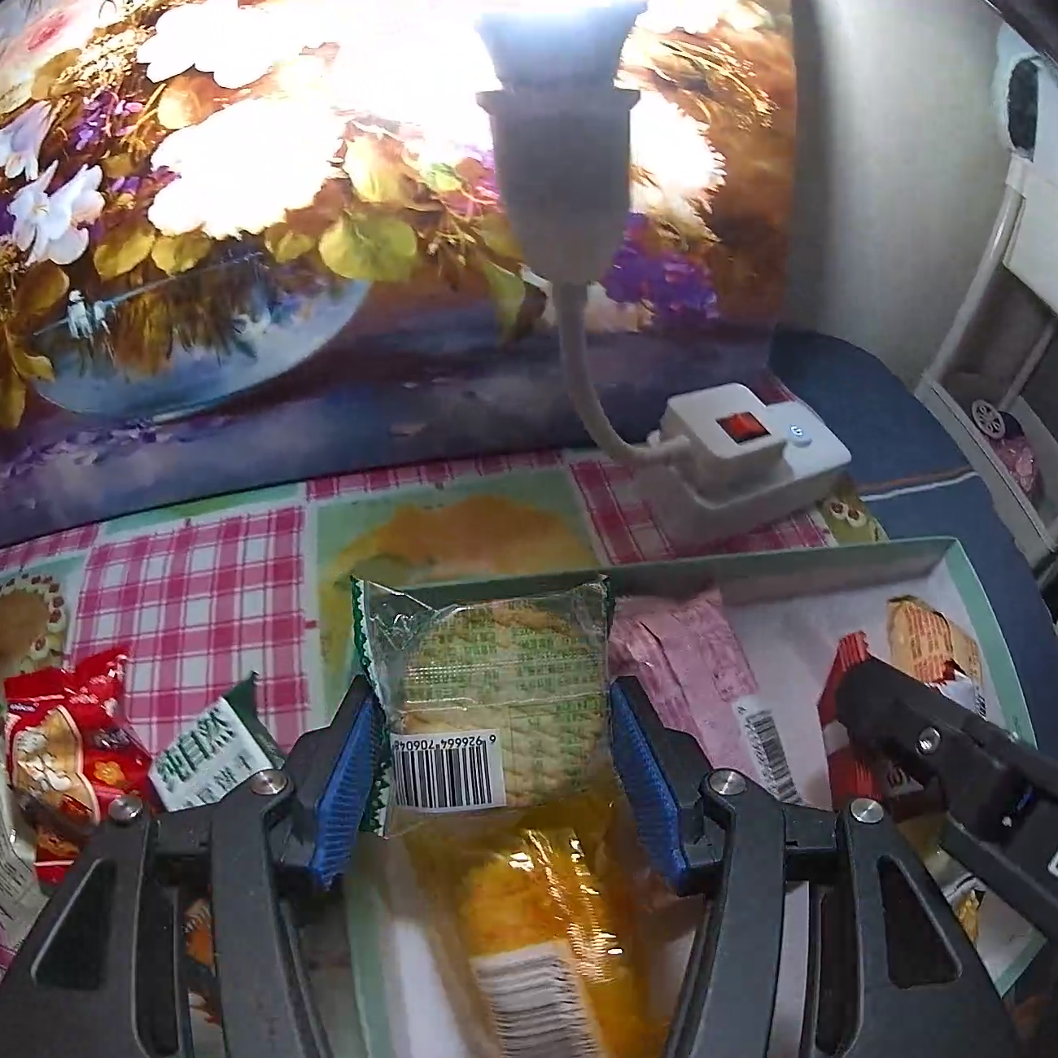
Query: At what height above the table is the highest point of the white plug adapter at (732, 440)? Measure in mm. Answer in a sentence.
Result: Measured up from the table, the highest point of the white plug adapter at (732, 440) is at 54 mm.
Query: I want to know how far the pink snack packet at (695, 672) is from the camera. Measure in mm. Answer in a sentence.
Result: Seen from the camera, the pink snack packet at (695, 672) lies at a depth of 133 mm.
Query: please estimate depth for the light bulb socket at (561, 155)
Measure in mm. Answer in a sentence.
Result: From the viewpoint of this photo, the light bulb socket at (561, 155) is 80 mm away.
